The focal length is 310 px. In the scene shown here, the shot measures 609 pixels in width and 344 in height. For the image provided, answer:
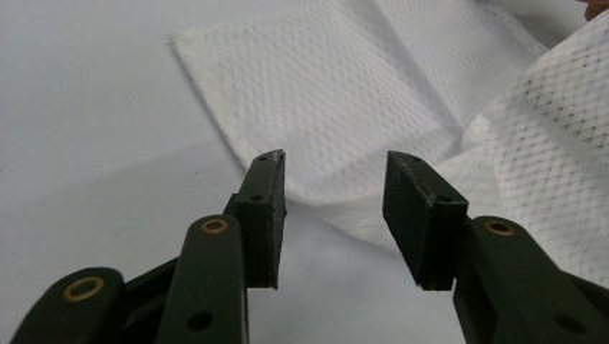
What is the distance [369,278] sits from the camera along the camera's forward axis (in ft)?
0.48

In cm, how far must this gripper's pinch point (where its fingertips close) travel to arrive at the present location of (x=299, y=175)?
4.7

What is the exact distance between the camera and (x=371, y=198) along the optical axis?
162 mm

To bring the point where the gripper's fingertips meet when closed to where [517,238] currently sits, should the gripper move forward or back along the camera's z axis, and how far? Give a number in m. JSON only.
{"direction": "back", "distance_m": 0.044}

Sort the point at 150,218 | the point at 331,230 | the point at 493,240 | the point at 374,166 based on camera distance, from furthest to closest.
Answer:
1. the point at 374,166
2. the point at 331,230
3. the point at 150,218
4. the point at 493,240

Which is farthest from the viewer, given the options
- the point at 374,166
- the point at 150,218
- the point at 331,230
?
the point at 374,166

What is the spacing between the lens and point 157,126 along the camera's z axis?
143 millimetres

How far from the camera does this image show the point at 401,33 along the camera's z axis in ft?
0.73

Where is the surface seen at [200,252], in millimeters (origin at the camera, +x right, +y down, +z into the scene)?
(-22, 17, 66)

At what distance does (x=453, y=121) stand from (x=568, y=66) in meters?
0.07

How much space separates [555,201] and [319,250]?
6.16 inches

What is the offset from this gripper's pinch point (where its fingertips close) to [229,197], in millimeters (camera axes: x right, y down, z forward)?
(-44, 9, 30)

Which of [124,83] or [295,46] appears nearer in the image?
[124,83]

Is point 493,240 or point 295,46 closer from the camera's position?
point 493,240

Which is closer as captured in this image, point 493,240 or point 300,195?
point 493,240

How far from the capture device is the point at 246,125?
0.516 feet

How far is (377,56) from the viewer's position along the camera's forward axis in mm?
207

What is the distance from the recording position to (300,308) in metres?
0.13

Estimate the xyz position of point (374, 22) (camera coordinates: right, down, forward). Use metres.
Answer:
(0.049, -0.106, 0.219)

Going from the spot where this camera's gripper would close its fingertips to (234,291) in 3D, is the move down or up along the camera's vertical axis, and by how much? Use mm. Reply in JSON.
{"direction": "down", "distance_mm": 20}

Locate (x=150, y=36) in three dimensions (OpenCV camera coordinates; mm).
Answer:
(-80, -70, 160)

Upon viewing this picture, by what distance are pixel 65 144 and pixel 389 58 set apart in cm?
18.9

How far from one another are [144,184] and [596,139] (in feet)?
0.80

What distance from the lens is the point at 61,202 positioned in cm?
12.0

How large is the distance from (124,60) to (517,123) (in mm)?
235

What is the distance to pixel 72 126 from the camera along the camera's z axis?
131 mm

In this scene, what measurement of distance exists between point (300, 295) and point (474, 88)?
19.5cm
